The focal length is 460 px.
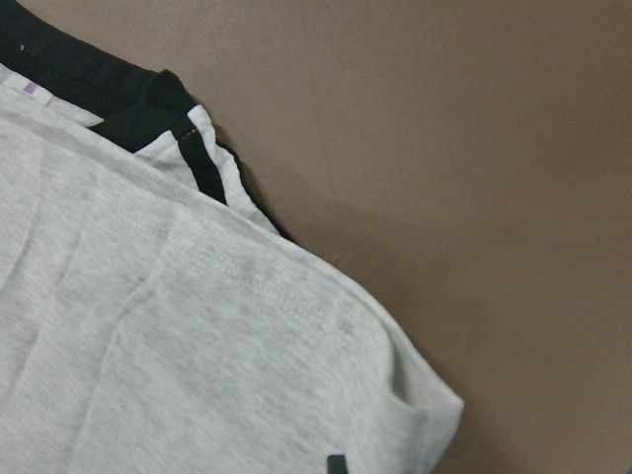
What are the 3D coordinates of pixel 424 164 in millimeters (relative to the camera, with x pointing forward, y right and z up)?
(188, 44, 29)

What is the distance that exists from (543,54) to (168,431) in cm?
22.0

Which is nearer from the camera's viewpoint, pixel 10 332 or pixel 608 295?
pixel 608 295

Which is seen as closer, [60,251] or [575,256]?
[575,256]

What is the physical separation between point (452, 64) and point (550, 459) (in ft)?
0.528

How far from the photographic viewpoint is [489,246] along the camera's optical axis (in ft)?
0.597

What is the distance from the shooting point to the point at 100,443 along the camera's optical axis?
200mm

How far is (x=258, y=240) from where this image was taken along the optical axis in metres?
0.190

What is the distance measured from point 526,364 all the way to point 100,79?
224 mm

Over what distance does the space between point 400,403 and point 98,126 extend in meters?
0.176

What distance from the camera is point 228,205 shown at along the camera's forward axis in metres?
0.196

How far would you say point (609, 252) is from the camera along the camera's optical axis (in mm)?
176

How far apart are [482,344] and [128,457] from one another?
6.18 inches

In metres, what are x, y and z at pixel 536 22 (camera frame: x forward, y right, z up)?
(0.185, 0.089, 0.087)

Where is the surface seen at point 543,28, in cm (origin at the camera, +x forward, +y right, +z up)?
(18.4, 9.2, 8.4)

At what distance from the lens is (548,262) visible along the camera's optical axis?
179mm

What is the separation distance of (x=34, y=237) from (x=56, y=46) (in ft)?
0.301

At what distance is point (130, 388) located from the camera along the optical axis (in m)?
0.198

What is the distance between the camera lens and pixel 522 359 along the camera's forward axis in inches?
7.04

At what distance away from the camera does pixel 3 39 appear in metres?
0.222
